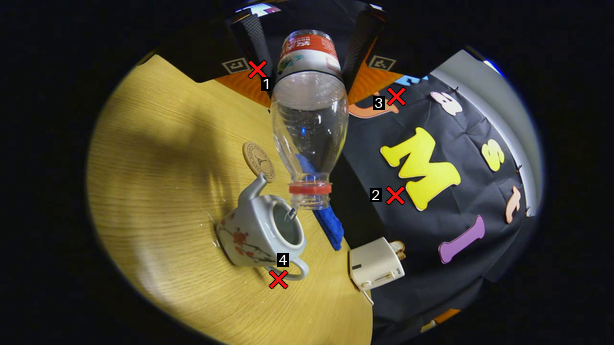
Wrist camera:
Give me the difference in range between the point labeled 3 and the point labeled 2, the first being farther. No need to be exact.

About 11cm further away.

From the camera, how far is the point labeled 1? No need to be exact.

That's 7cm.

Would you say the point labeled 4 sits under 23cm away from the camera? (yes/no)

Yes.

